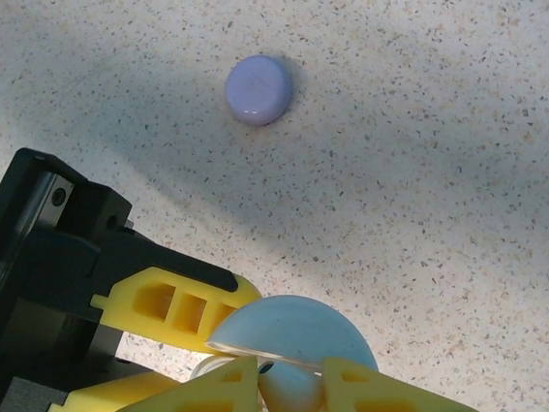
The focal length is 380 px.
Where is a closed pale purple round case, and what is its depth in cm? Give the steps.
Position in the image: (259, 88)
Edges: (229, 109), (287, 70)
Apparent span = √((287 − 229)² + (109 − 70)²) = 70 px
Real span ≈ 4.9 cm
Distance from the camera = focal length × real span ÷ apparent span = 380 × 4.9 ÷ 70 = 26.6 cm
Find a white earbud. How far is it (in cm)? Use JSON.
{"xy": [292, 396], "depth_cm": 8.4}
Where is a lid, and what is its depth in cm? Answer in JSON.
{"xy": [294, 330], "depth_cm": 9.5}
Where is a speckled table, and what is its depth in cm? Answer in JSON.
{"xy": [440, 146], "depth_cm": 24.8}
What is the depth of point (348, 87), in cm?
26.8
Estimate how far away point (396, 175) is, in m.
0.254
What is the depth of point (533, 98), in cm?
23.5
